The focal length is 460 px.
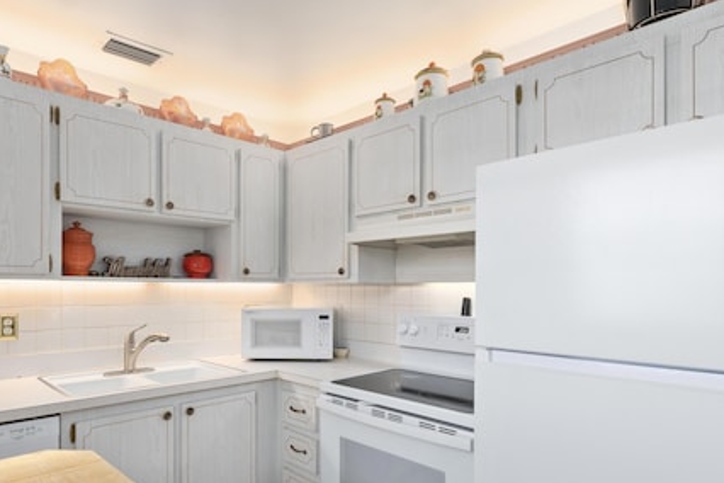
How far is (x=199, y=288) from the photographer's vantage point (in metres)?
2.68

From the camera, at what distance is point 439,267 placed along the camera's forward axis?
95.0 inches

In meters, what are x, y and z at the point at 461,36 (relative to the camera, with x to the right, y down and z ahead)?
(0.45, -0.96, 2.38)

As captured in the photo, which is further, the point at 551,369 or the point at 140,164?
the point at 140,164

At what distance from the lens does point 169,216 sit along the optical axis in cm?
232

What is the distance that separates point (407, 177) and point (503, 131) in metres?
0.48

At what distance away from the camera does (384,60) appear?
260 centimetres

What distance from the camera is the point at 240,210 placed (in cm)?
260

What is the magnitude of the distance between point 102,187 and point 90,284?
54cm

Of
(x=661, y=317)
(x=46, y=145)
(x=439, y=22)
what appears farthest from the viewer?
(x=439, y=22)

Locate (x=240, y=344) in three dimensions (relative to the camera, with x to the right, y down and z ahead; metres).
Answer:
(-0.77, 0.65, 2.80)

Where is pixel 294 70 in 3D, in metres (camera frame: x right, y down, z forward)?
(-0.39, -0.94, 2.66)

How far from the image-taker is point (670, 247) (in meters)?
1.08

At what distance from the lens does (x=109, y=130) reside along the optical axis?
82.0 inches

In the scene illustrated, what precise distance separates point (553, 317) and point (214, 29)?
1.93m

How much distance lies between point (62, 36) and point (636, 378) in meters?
2.60

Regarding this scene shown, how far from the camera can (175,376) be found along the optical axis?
2344 mm

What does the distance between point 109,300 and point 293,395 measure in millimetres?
1095

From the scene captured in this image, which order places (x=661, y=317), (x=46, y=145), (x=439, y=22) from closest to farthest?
1. (x=661, y=317)
2. (x=46, y=145)
3. (x=439, y=22)

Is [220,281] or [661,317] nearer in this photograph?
[661,317]

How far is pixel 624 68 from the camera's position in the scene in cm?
172

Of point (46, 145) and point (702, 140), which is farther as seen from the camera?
point (46, 145)

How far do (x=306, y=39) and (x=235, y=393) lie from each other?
176 cm
